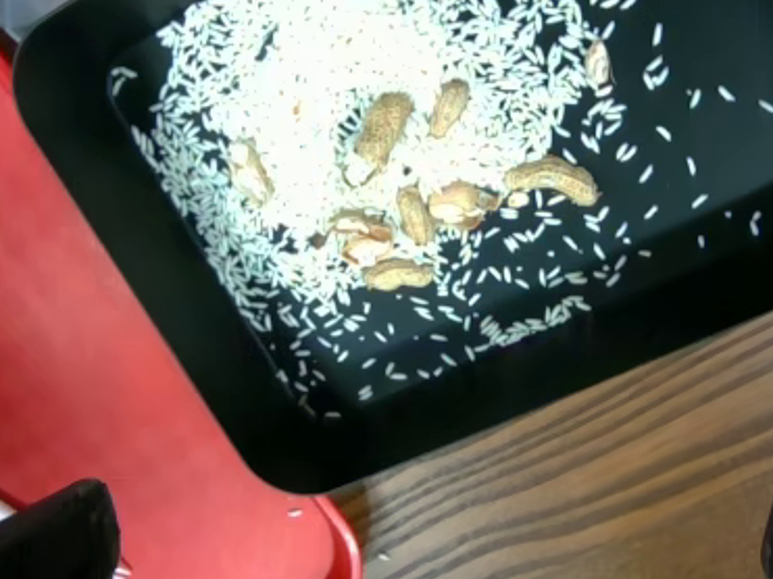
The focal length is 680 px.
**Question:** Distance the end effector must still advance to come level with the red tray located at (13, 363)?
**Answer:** about 171mm

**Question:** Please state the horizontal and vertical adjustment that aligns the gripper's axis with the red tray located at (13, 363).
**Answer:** left 183mm; down 86mm

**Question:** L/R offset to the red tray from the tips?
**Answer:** left 183mm

